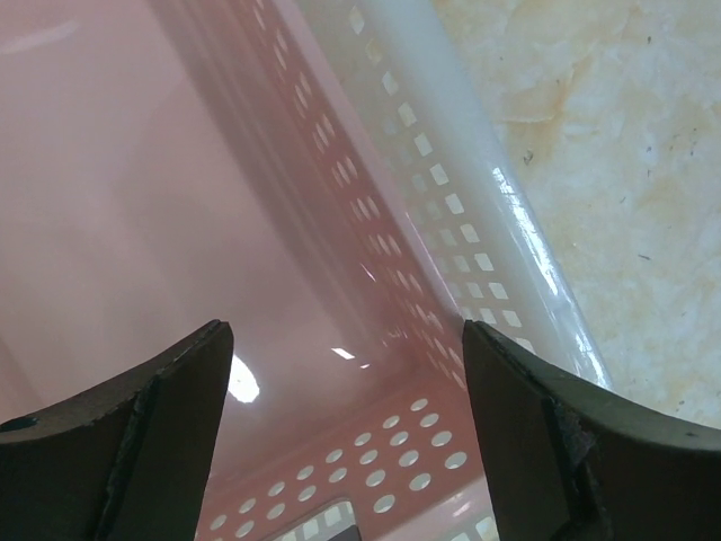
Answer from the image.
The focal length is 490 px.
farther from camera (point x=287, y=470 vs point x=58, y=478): point x=287, y=470
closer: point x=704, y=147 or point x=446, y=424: point x=446, y=424
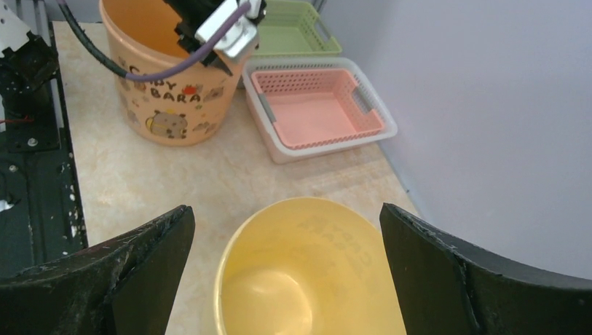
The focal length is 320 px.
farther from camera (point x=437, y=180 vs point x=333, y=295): point x=437, y=180
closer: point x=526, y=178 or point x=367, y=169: point x=526, y=178
